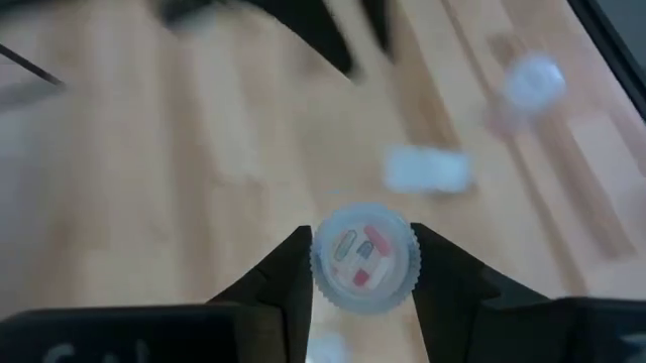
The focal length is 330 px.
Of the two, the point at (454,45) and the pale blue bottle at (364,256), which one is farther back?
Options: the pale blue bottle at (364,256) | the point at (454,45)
the point at (454,45)
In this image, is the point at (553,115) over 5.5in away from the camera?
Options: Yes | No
Yes
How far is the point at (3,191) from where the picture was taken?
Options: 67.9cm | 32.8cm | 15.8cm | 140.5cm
32.8cm
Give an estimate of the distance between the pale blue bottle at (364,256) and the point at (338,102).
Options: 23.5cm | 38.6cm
23.5cm
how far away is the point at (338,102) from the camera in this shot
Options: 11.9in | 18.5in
11.9in
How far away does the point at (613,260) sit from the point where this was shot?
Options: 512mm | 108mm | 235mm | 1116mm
235mm
